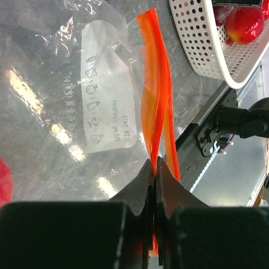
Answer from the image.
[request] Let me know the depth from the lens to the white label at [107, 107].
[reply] around 29.9 centimeters
